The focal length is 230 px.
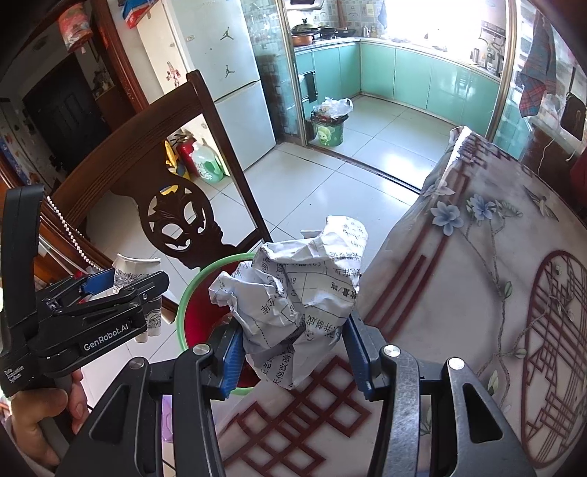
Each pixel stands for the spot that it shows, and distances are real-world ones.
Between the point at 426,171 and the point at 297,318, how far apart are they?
1706 mm

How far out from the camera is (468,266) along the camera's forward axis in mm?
243

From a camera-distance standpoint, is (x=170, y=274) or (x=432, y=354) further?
(x=170, y=274)

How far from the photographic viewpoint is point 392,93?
1.954 metres

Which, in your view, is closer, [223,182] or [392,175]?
[392,175]

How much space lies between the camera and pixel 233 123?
4.310ft

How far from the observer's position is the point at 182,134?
4.844ft

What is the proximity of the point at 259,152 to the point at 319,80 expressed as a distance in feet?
3.102

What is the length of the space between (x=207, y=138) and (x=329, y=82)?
133.8 centimetres

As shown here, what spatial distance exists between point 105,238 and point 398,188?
8.044 feet

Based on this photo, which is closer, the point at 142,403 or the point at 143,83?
the point at 142,403

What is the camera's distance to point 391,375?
64 millimetres

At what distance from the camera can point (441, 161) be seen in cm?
38.8

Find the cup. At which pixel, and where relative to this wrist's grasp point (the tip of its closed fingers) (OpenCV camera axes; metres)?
(135,267), offset (-0.135, -0.020, 0.028)

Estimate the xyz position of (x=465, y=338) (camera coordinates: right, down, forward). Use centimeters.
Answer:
(20.5, 10.8, 19.7)

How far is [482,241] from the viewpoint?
257 mm

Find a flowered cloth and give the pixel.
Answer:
(495, 293)

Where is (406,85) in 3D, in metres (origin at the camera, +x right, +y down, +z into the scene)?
(1.223, -1.774, 1.766)

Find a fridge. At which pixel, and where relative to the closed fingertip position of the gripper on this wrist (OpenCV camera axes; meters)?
(219, 73), offset (-0.447, -1.085, 0.878)

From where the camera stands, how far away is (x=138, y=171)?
342 mm
